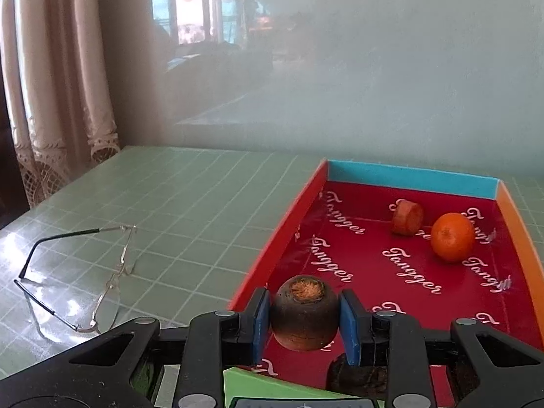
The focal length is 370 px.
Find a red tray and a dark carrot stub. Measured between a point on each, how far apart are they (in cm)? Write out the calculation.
Red tray: at (333, 234), depth: about 32.5 cm
Dark carrot stub: at (409, 214), depth: about 30.7 cm
Difference in the image plane: about 6.7 cm
Depth difference = 32.5 - 30.7 = 1.8 cm
Distance = sqrt(difference in the image plane^2 + depth difference^2) = sqrt(6.7^2 + 1.8^2) = 6.9 cm
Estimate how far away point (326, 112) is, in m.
0.517
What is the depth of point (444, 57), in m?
0.433
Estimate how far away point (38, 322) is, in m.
0.218
